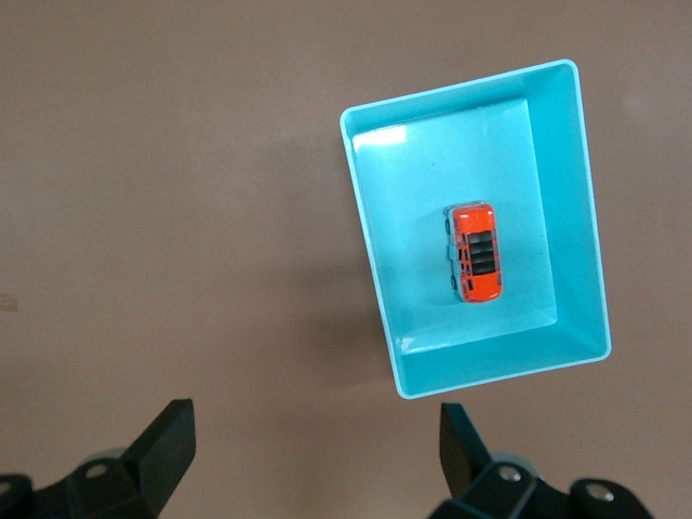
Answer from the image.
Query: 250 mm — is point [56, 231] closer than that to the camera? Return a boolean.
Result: False
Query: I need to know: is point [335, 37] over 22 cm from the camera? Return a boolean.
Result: True
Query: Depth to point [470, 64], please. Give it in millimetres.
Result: 510 mm.
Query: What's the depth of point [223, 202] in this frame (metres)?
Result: 0.537 m.
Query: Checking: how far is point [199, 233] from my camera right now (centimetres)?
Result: 54.3 cm.
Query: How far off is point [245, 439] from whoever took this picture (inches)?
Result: 23.0 in.
